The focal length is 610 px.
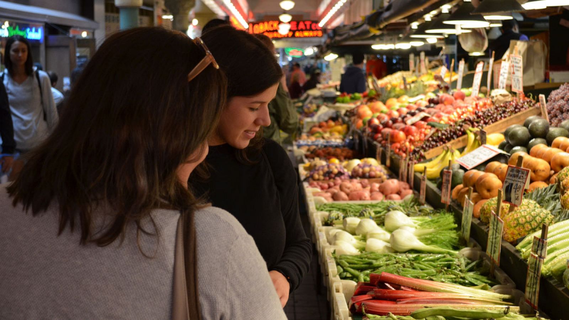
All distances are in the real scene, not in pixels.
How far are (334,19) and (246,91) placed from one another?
81.4 feet

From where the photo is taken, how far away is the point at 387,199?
5164 millimetres

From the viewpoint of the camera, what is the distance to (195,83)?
3.71ft

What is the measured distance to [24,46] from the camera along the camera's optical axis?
5.85 m

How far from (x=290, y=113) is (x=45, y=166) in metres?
4.25

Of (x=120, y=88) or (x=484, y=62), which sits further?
(x=484, y=62)

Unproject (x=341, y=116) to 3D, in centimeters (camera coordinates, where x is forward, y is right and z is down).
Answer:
(1070, 99, -76)

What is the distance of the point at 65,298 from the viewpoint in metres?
1.04

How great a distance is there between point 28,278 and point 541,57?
644cm

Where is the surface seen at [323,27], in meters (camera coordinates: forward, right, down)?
(29.17, 1.88, -6.34)

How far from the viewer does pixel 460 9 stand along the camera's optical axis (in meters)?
5.11

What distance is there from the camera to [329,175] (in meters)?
6.25

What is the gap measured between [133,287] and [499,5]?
137 inches

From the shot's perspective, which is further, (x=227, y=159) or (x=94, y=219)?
(x=227, y=159)

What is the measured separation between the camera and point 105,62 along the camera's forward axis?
113cm

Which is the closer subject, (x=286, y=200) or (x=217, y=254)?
(x=217, y=254)

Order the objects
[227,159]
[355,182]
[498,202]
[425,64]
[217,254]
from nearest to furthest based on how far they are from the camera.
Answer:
1. [217,254]
2. [227,159]
3. [498,202]
4. [355,182]
5. [425,64]

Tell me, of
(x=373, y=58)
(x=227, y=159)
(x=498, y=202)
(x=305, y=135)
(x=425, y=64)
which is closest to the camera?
(x=227, y=159)

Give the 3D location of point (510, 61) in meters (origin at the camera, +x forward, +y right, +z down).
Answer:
(5.65, 2.09, -0.91)

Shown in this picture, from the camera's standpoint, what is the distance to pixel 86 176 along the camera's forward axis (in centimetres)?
106

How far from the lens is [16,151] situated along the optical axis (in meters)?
6.38

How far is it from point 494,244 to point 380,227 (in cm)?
140

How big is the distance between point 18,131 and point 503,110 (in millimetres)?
4650
